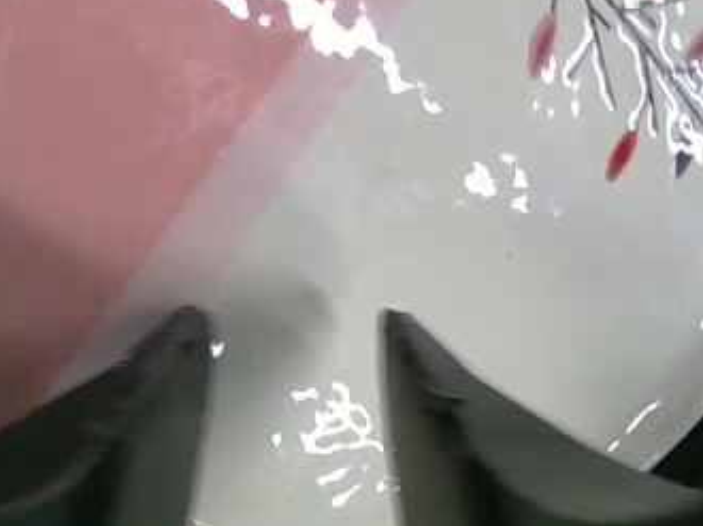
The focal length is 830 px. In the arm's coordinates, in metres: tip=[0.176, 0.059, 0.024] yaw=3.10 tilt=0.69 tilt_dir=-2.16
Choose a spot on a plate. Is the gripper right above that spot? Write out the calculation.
Plate: pixel (337, 11)
Spot straight below the gripper: (269, 307)
Offset right in the image ≈ 0.012 m
Offset up in the image ≈ 0.056 m
Image right, in the arm's axes = (cos(yaw), sin(yaw)) = (cos(3.10), sin(3.10)) = (-0.999, 0.042)
Image up, in the arm's axes = (-sin(yaw), cos(yaw)) = (-0.042, -0.999)
Move = offset right * image right + offset up * image up = 0.012 * (-0.999, 0.042) + 0.056 * (-0.042, -0.999) = (-0.014, -0.055) m
Target = tip + move = (0.176, 0.059) + (-0.014, -0.055) = (0.162, 0.004) m
Length of the move = sqrt((-0.014)^2 + (-0.055)^2) = 0.057 m
Lined up (within 0.02 m)? 0.057 >= 0.02, so no
